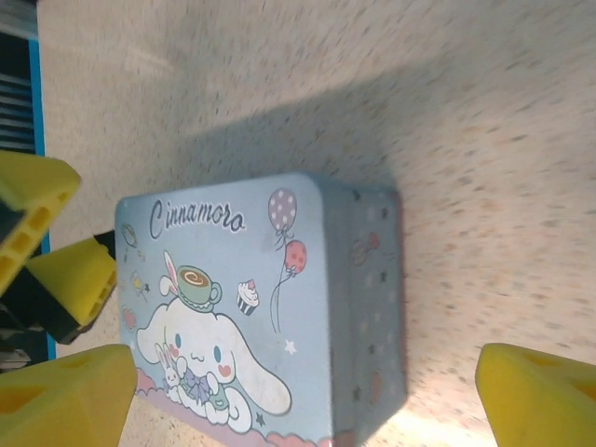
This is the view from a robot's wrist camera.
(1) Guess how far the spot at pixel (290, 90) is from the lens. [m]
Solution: It's 0.241 m away.
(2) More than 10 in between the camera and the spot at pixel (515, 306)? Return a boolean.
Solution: False
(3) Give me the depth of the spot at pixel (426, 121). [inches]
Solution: 7.2 in from the camera.
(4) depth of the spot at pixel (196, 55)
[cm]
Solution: Looks like 30.4 cm.
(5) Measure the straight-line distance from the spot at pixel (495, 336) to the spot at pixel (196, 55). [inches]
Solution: ~11.7 in
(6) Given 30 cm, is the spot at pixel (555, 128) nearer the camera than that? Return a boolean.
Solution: True
